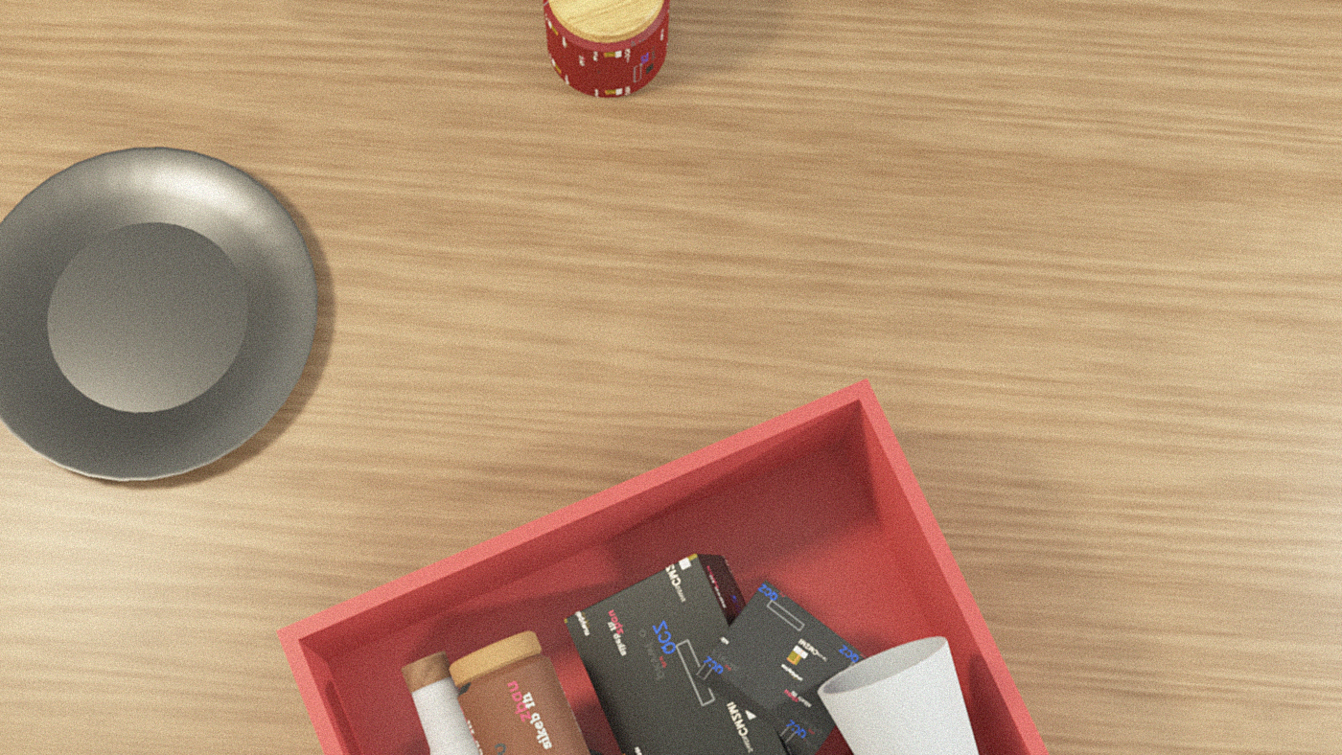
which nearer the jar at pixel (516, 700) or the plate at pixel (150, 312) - the jar
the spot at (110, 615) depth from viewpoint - 4 ft
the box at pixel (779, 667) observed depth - 4 ft
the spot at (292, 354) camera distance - 4 ft
